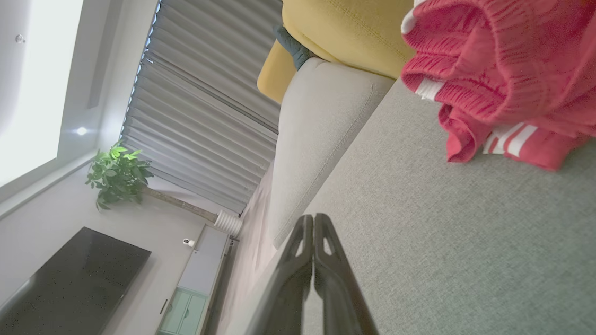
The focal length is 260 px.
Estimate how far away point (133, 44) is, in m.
3.178
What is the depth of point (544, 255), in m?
0.134
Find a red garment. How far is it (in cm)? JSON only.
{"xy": [523, 64], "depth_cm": 11.3}
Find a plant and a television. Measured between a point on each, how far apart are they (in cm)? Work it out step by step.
Plant: at (117, 173), depth ≈ 306.3 cm
Television: at (67, 292), depth ≈ 218.0 cm
Gap across the image ≈ 114.4 cm
Depth gap = 306.3 - 218.0 = 88.3 cm
Straight-line distance = sqrt(gap across the image^2 + depth gap^2) = sqrt(114.4^2 + 88.3^2) = 144.5 cm
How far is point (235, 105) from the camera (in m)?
3.658
